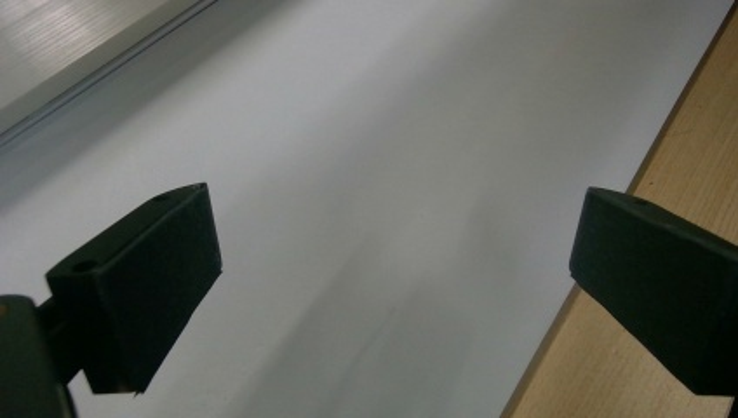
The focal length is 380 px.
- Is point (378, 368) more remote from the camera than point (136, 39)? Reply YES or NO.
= NO
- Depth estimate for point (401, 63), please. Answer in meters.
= 0.194
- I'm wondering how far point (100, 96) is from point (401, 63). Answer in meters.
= 0.161
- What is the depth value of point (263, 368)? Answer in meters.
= 0.126
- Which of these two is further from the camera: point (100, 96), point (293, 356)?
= point (100, 96)
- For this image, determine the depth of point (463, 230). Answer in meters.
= 0.145
